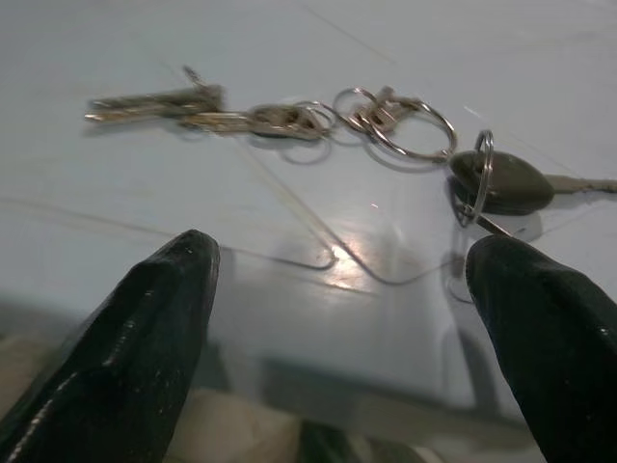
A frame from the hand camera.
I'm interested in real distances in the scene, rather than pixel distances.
**Question:** Between point (193,425) and point (503,258), what's the distance? Round it. Spell it out.
**Answer:** Three inches

**Question:** Between point (347,159) and point (439,388), what's the distance? Round it. Spell it out.
**Answer:** Three inches

**Question:** Between point (154,377) and point (169,105), what's the distance? Round it. Spell it out.
**Answer:** Four inches

**Question:** Tell me the distance from the viewpoint to point (347,159). Round it. Spell it out.
**Answer:** Six inches

**Question:** Who's closer to the camera, point (439,388) or point (154,377)?
**Answer:** Point (154,377)

**Question:** Which one's nearer, point (169,105) or point (311,299)?
**Answer:** Point (311,299)

**Question:** How far does the camera sit from point (193,425)? Round it. Spell it out.
**Answer:** Four inches

**Question:** In this photo, does point (503,258) lie less than 8 inches from the point the shot was taken from? (yes/no)
**Answer:** Yes

